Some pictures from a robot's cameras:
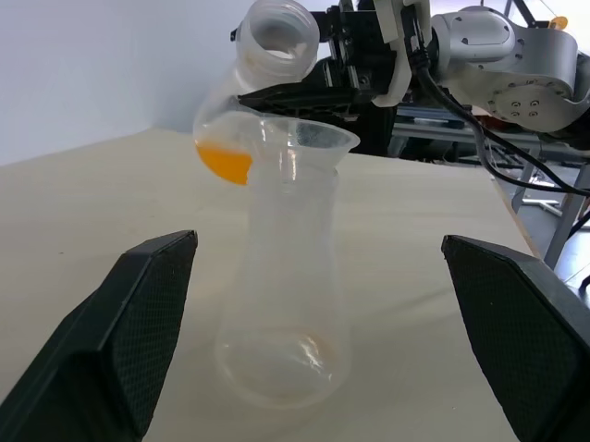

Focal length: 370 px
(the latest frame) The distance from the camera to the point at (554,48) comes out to 25.3cm.
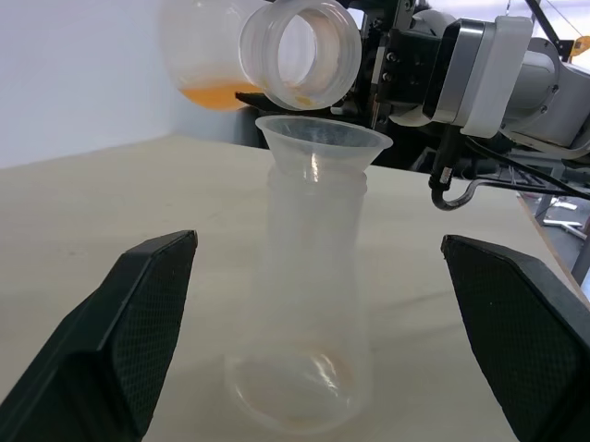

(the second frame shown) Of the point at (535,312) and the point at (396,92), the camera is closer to the point at (535,312).
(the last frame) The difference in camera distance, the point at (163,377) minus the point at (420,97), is -11.1cm.
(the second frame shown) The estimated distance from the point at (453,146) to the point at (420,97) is 3.6cm.
